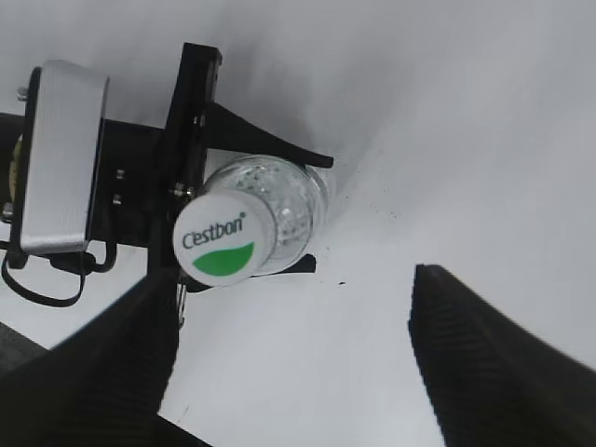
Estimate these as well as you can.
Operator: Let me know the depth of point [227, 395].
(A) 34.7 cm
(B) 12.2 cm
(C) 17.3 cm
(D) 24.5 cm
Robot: (A)
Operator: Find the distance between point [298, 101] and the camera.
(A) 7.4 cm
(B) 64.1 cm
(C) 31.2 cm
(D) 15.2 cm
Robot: (C)
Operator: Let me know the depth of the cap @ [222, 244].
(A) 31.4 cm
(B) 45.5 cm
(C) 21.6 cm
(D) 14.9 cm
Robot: (D)
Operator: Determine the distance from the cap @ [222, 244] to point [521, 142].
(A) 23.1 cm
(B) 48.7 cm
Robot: (A)
